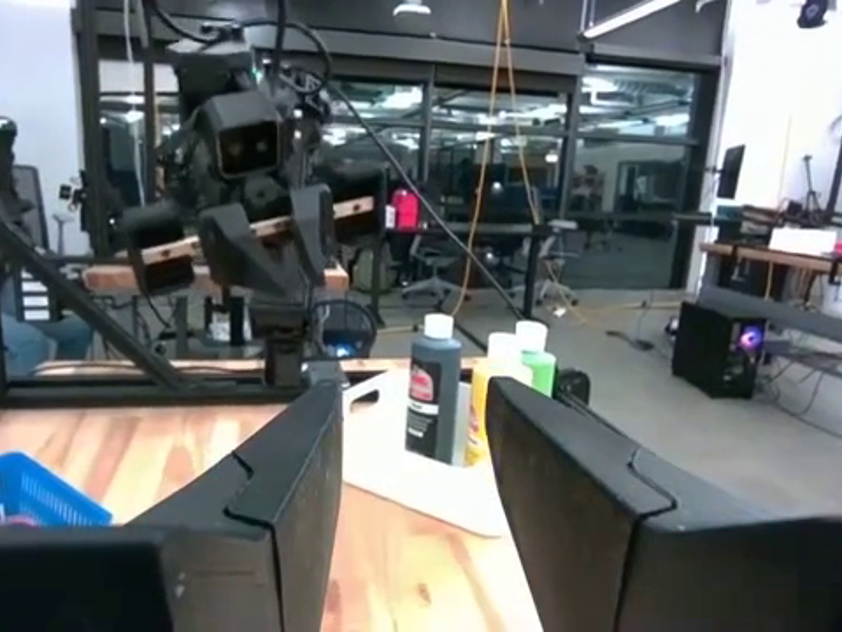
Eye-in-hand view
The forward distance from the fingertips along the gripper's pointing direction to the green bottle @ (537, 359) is 370 mm.
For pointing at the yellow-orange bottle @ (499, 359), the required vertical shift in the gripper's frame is down.
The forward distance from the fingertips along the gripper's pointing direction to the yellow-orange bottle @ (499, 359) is 324 mm.
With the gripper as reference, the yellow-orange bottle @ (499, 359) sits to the right.
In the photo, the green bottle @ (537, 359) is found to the right of the gripper.
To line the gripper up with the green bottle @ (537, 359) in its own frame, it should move 137 mm right and 161 mm down.
